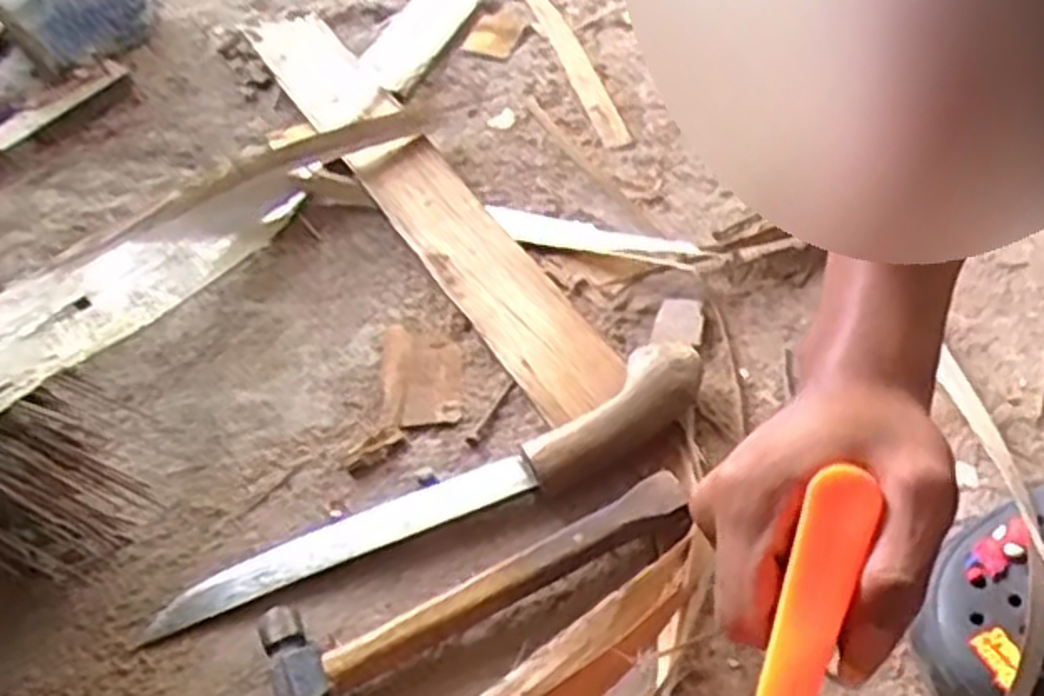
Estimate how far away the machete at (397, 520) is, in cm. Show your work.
Endpoints: (142, 646), (698, 351)
True span ≈ 37.6 cm
Apparent span = √((698 - 142)² + (646 - 351)²) = 629 px
Focal length ≈ 1010 px
Distance = focal length · true span / apparent span = 1010 · 37.6 / 629 = 60.4 cm
